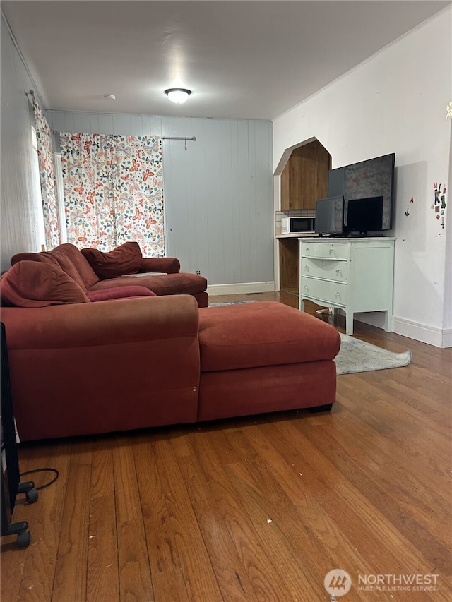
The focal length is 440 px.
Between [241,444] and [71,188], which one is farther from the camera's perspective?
[71,188]

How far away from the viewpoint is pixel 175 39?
3.50 metres

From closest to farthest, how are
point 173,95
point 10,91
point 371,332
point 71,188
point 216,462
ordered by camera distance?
point 216,462
point 10,91
point 371,332
point 173,95
point 71,188

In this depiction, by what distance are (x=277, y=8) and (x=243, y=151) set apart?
10.4ft

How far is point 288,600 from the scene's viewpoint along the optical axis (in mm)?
1117

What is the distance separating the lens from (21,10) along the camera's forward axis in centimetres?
299

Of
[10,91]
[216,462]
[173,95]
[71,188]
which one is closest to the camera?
[216,462]

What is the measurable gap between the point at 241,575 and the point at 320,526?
1.05 feet

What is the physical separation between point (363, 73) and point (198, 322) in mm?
3346

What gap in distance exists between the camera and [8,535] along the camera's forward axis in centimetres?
135

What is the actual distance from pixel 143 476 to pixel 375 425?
1.11m

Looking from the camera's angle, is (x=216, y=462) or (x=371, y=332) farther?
(x=371, y=332)

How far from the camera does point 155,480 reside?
1686 mm

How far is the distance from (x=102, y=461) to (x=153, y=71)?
3690 mm

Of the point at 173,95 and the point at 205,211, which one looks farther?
the point at 205,211

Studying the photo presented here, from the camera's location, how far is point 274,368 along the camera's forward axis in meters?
2.17

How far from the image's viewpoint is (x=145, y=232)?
594cm

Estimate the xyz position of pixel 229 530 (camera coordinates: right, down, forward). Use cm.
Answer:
(1, 72, 139)

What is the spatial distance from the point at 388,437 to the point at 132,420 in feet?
3.79

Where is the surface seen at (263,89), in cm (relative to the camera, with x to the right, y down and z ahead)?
(41, -232, 484)

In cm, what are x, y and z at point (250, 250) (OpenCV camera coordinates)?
(36, -74, 645)

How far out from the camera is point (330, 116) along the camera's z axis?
4719 millimetres

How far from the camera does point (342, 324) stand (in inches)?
169
